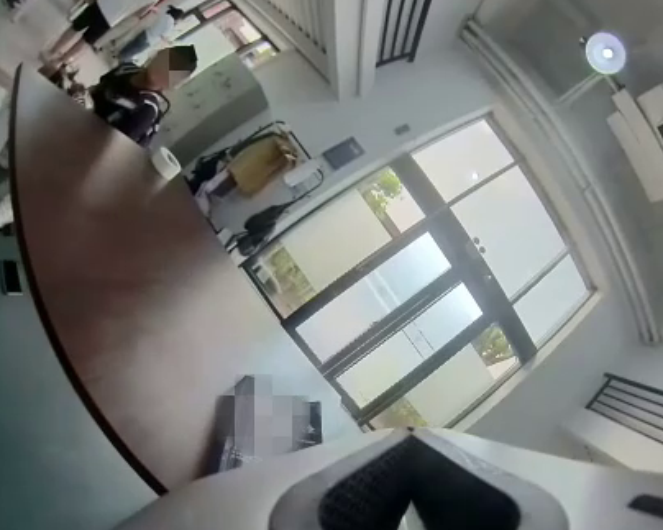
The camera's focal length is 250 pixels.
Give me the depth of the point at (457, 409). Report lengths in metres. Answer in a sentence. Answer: The point at (457, 409) has a depth from the camera of 2.727 m.
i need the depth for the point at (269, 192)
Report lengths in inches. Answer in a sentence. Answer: The estimated depth of the point at (269, 192) from the camera is 119.3 in.
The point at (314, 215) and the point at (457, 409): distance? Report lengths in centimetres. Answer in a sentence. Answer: The estimated distance from the point at (457, 409) to the point at (314, 215) is 328.6 cm.
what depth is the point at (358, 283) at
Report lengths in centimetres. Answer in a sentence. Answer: The z-distance from the camera to the point at (358, 283) is 313.5 cm.
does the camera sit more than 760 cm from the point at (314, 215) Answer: no
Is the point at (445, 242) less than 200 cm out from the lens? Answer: no
